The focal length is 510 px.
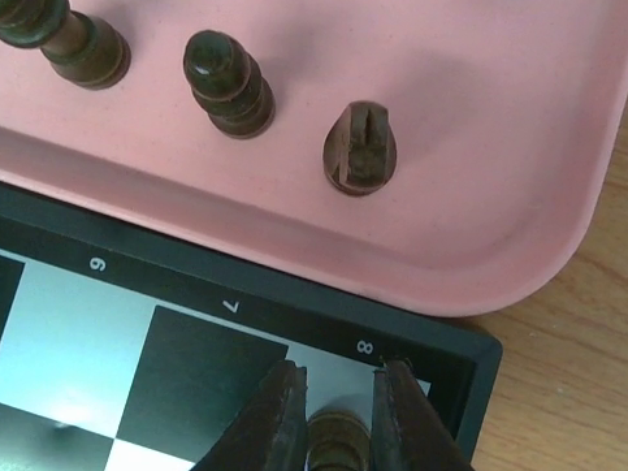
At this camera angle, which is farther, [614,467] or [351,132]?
[614,467]

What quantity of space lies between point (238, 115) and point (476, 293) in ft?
0.223

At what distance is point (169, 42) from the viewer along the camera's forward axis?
0.428 ft

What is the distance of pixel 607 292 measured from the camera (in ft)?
0.421

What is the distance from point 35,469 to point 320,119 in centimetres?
10.5

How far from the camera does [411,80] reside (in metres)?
0.127

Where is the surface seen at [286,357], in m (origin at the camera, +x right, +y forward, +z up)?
(-0.006, 0.116, -0.027)

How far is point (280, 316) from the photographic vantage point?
116 millimetres

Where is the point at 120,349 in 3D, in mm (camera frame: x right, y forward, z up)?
(-44, 118, -26)

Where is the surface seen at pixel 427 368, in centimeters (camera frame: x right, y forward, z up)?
(2.5, 11.5, -3.0)

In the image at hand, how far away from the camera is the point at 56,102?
0.132 meters

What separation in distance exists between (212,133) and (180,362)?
5.6 cm

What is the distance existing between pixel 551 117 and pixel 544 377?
67mm

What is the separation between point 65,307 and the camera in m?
0.119

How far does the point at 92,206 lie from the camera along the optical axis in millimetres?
119

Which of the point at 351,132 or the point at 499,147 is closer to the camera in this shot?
the point at 351,132

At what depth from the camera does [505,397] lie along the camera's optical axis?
13.0 centimetres

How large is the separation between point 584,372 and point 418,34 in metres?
0.097

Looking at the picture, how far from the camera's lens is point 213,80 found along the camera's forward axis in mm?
91

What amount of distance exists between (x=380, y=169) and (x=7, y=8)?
72 millimetres
